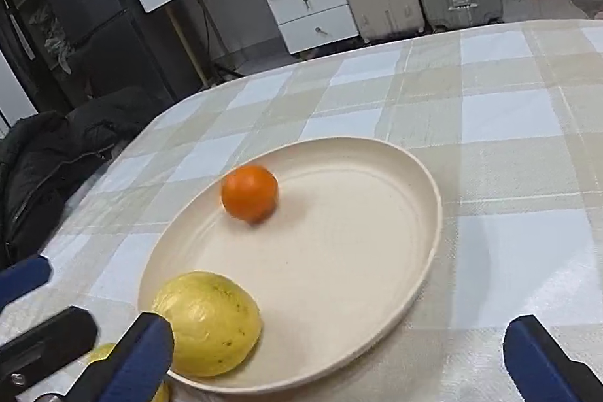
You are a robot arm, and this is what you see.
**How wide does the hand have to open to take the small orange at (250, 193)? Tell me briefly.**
roughly 1.7 in

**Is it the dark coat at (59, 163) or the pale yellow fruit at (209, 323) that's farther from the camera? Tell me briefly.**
That's the dark coat.

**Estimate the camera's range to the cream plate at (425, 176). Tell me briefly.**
Estimated at 9.3 in.

